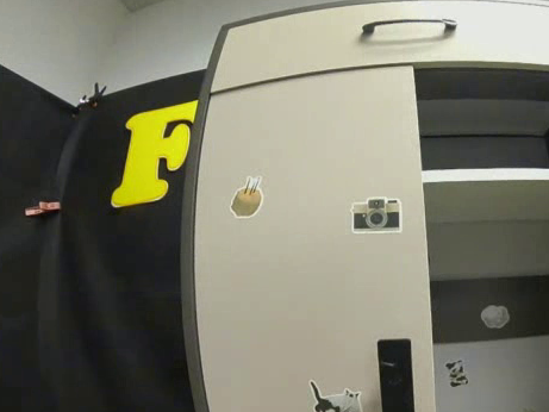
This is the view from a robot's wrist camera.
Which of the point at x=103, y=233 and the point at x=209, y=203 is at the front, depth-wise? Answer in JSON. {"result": "point at x=209, y=203"}
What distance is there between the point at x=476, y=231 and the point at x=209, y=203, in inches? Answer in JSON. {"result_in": 17.8}
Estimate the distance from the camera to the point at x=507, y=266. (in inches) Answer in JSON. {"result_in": 21.8}
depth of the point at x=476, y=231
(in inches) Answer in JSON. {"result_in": 23.3}
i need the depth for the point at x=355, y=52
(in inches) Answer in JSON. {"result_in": 17.2}
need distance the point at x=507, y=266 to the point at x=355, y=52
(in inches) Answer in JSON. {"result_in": 18.4}
